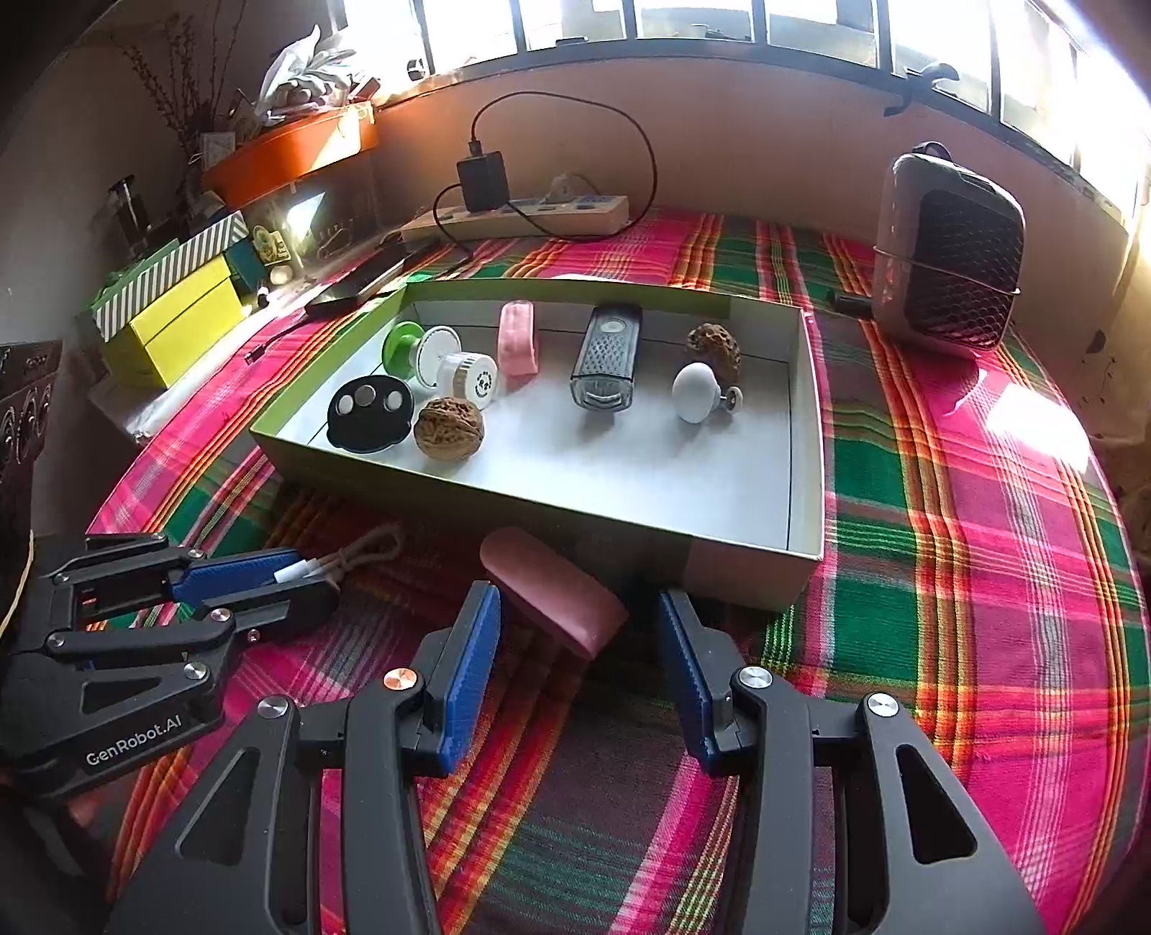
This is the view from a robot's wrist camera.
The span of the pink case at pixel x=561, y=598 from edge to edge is 0.8 in.
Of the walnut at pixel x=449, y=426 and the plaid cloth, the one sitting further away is the walnut.
